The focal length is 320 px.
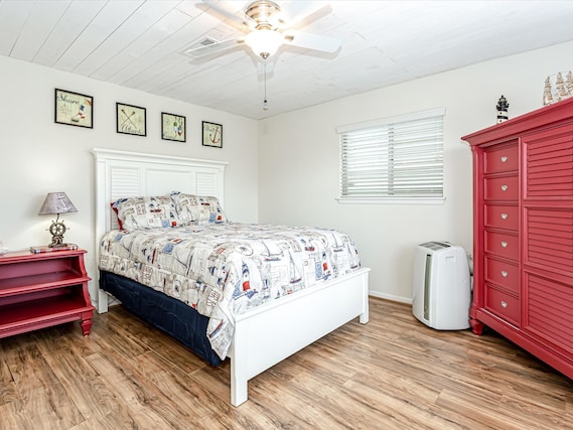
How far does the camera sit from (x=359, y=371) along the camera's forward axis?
2158 mm

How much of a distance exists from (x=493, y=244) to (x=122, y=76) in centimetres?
375

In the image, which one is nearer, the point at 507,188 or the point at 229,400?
the point at 229,400

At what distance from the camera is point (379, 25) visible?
2.35 m

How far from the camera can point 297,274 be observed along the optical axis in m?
2.25

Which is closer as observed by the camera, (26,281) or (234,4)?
(234,4)

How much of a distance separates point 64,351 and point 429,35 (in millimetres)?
3687

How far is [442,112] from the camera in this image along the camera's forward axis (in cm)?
323

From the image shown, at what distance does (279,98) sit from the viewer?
3970 millimetres

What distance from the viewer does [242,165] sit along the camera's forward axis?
485cm

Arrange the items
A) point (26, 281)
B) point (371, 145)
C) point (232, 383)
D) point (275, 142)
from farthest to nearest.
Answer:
1. point (275, 142)
2. point (371, 145)
3. point (26, 281)
4. point (232, 383)

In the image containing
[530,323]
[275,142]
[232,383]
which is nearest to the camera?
[232,383]

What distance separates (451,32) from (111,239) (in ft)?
11.3

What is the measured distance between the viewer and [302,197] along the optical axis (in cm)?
449

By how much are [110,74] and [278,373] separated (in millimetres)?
3181

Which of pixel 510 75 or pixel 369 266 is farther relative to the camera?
pixel 369 266

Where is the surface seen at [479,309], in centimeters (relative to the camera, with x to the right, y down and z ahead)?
(159, 78, 269)

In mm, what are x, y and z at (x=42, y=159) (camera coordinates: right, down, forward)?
(-2308, -523, 2920)

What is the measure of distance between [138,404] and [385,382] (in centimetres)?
148

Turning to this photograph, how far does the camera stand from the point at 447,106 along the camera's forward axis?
321 cm

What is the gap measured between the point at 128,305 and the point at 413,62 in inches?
133

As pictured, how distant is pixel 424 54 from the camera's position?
284cm

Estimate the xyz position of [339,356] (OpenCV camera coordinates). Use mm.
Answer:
(387, 1041, 2350)
